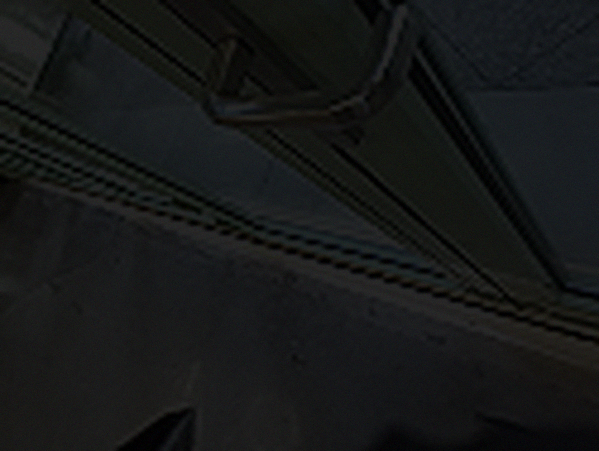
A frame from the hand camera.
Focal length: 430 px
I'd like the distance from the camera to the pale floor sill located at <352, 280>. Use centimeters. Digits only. 145
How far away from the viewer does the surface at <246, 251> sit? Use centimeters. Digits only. 178
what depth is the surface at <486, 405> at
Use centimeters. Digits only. 110
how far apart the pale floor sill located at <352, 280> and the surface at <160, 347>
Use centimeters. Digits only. 98
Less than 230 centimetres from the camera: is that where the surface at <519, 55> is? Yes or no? Yes
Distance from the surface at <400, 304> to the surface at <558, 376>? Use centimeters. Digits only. 43
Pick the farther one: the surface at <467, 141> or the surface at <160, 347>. surface at <160, 347>
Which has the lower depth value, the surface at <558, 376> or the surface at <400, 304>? surface at <558, 376>
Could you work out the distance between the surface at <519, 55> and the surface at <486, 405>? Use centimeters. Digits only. 94
